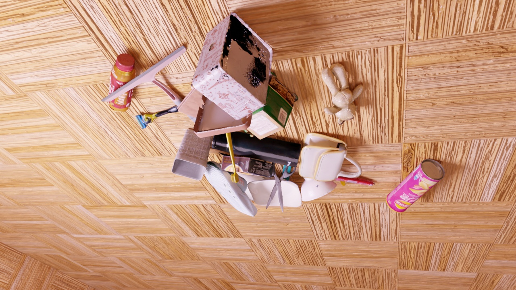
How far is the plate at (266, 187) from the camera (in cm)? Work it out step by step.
Edge pixels: (248, 195), (301, 198)
Physical size across the line of sight: about 17.1 cm
Size in the image = sqrt((301 - 248)^2 + (198 - 195)^2) = 53 px
Focal length: about 370 px
Distance from the camera = focal length * physical size / size in the image = 370 * 17.1 / 53 = 119.4 cm
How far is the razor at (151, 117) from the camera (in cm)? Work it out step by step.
Edge pixels: (137, 121), (177, 111)
Physical size across the line of sight: about 11.4 cm
Size in the image = sqrt((177 - 137)^2 + (121 - 111)^2) = 41 px
Distance from the camera = focal length * physical size / size in the image = 370 * 11.4 / 41 = 102.9 cm
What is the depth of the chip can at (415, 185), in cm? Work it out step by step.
Edge pixels: (390, 208), (440, 163)
Physical size across the line of sight: about 19.7 cm
Size in the image = sqrt((440 - 390)^2 + (208 - 163)^2) = 67 px
Distance from the camera = focal length * physical size / size in the image = 370 * 19.7 / 67 = 108.8 cm
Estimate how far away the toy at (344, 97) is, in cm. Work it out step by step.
Edge pixels: (336, 63), (341, 124)
Physical size across the line of sight: about 13.9 cm
Size in the image = sqrt((341 - 336)^2 + (124 - 63)^2) = 61 px
Distance from the camera = focal length * physical size / size in the image = 370 * 13.9 / 61 = 84.3 cm
